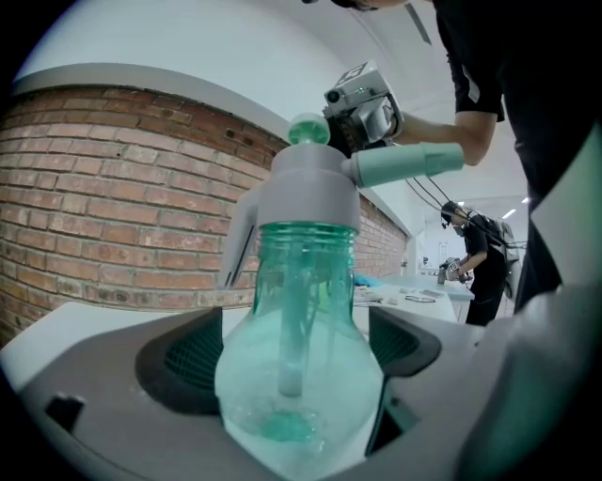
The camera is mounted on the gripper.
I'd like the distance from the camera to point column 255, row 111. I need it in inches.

roughly 14.8 in

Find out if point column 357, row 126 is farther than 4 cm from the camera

yes

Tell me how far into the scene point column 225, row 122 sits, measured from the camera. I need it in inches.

roughly 16.0 in

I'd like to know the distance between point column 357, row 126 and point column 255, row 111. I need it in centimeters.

roughly 50.1 cm

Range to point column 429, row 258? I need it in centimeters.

roughly 352.7 cm

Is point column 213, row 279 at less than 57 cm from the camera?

yes

